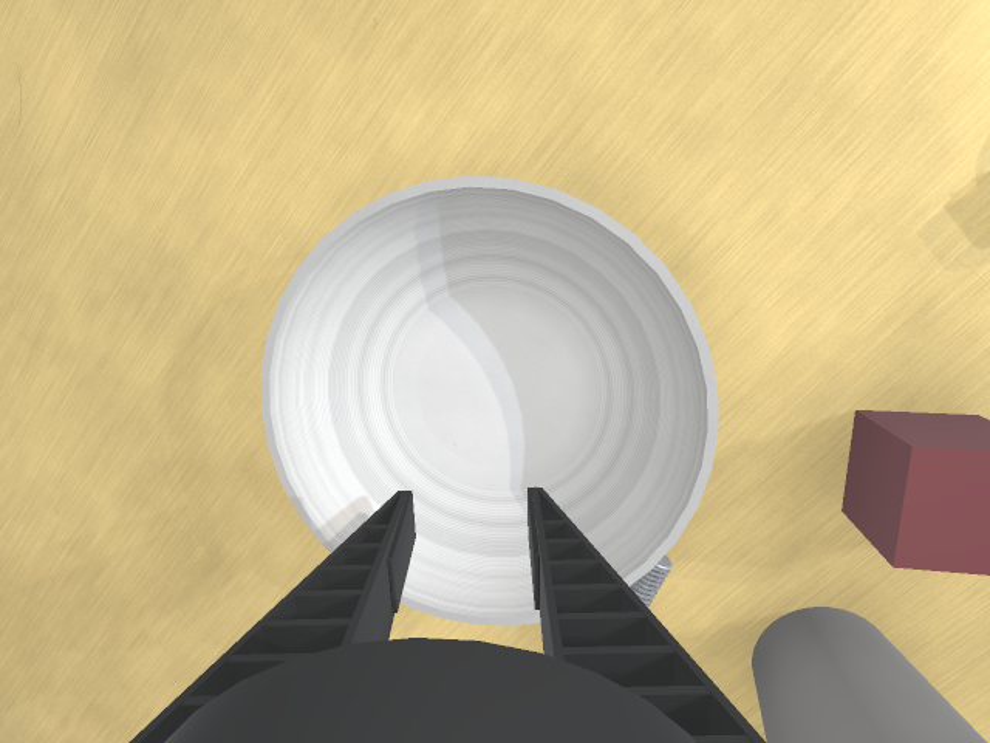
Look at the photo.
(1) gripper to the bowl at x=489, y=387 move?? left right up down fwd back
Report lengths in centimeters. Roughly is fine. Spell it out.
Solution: zero centimetres right, then two centimetres up, then six centimetres forward
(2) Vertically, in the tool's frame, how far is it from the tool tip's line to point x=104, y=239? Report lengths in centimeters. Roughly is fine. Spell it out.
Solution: seven centimetres up
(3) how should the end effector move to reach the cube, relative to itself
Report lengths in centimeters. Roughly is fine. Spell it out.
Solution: thirteen centimetres right, then one centimetre up, then zero centimetres forward
